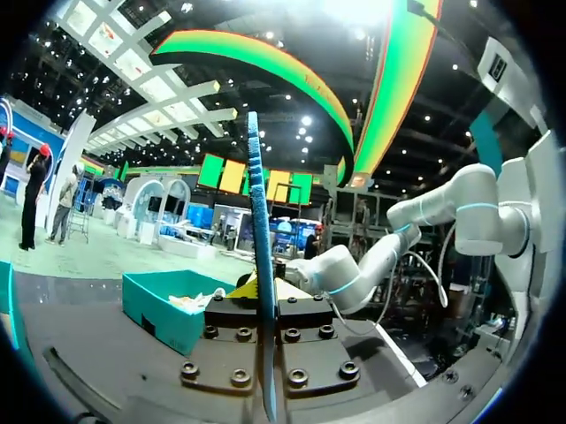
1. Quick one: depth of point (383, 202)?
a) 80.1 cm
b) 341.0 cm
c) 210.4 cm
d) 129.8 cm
c
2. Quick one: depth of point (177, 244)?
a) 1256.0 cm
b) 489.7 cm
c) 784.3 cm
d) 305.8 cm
b
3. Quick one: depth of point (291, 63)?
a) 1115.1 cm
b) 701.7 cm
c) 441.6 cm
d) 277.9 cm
d
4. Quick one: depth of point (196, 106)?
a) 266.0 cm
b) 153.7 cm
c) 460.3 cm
c
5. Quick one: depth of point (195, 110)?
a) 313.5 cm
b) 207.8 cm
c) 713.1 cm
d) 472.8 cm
d
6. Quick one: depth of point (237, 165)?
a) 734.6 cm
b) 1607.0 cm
a
